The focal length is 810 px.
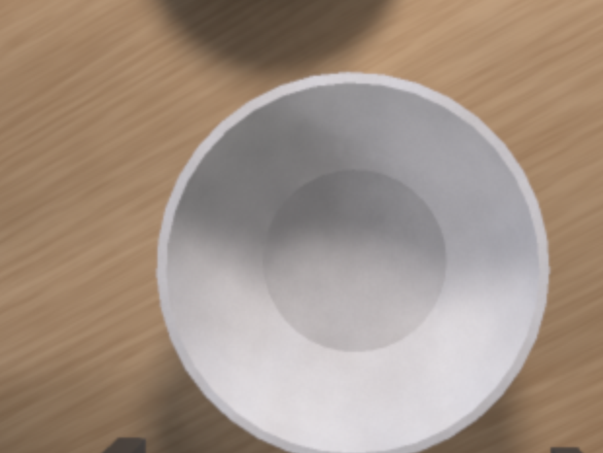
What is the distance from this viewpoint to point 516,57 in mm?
276

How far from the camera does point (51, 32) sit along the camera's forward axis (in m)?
0.29

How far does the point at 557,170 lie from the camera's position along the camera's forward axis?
0.28 m

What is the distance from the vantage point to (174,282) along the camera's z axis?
257 mm

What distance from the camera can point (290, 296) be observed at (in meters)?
0.28

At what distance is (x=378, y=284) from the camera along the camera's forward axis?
0.28m

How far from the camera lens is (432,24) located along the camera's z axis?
27.8 cm
